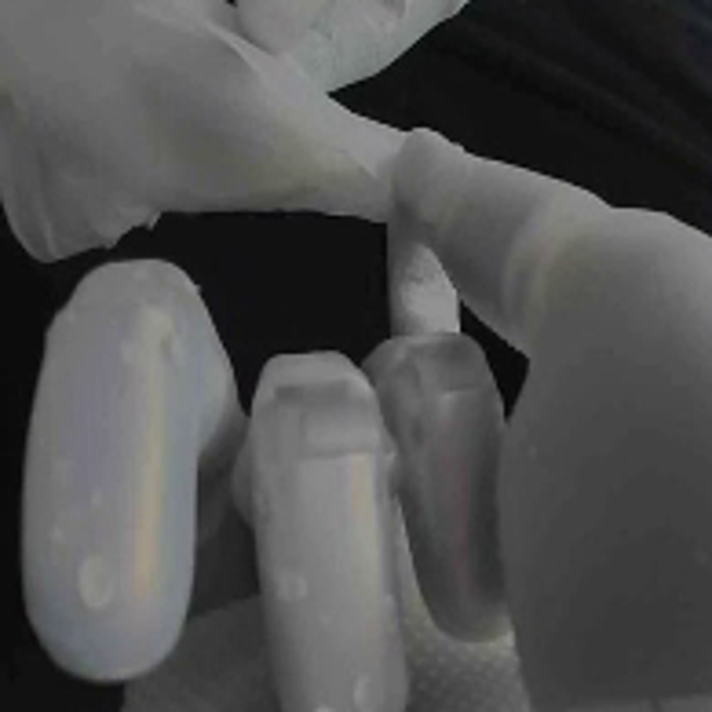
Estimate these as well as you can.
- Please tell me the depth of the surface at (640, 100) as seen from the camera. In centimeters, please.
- 85.0 centimeters
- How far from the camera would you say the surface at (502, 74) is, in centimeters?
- 79.3 centimeters
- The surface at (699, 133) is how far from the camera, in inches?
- 34.1 inches
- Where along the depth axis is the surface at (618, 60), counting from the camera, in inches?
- 34.2 inches
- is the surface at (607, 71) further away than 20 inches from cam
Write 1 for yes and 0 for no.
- 1
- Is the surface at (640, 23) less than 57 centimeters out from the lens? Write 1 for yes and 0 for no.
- 0
